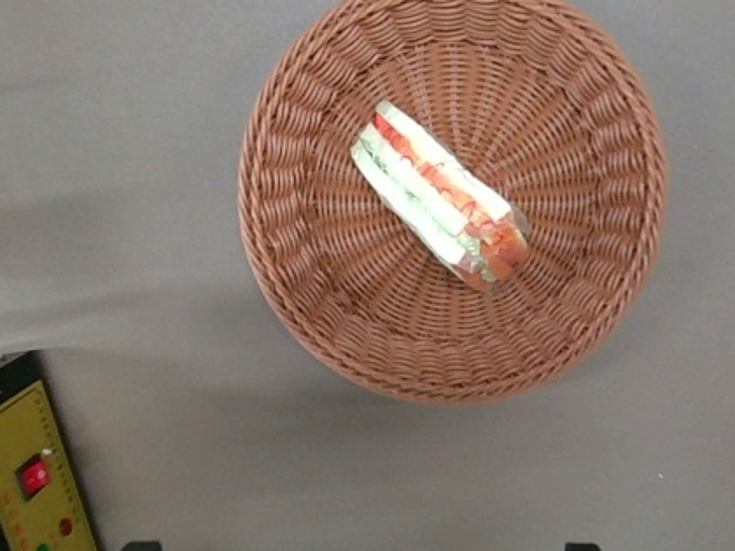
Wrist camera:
Query: distance from camera to the sandwich at [436, 198] (centimeters)? No need to be exact.
Result: About 42 cm from the camera.
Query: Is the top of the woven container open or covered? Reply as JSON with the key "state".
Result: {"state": "open"}
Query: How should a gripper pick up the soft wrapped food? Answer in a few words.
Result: Gently, without squeezing hard
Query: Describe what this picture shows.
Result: A round woven basket with a wrapped sandwich in it sits on a grey surface, with part of a yellow and black panel with a red switch at the lower left.
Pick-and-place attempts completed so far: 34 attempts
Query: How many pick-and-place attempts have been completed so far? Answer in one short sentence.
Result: 34 attempts have been completed so far.
